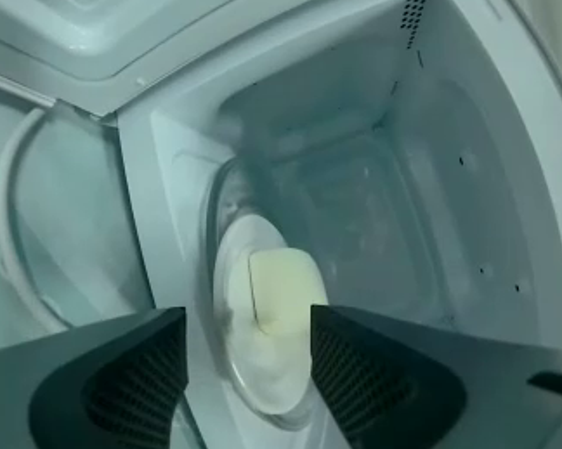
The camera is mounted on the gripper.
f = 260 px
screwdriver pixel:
screwdriver not visible
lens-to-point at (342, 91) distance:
21.7 cm
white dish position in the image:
(264, 347)
